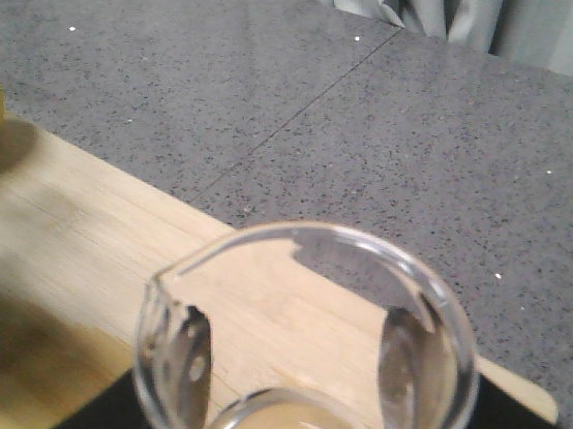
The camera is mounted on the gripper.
- The surface at (x=251, y=275) closer than 20 centimeters to the lens? Answer yes or no.
= yes
- The surface at (x=313, y=37) and the surface at (x=415, y=186): which one is nearer to the camera?
= surface at (x=415, y=186)
- If you stretched a string from the surface at (x=375, y=387) straight to the surface at (x=259, y=47), how long would it be in cm? Digits only.
= 40
- How far into the scene is the surface at (x=94, y=202), counting from the camera in cm? Digits only.
= 28
- I need to know if the surface at (x=375, y=387) is closer than 18 centimeters to the camera. Answer yes or no.
= yes
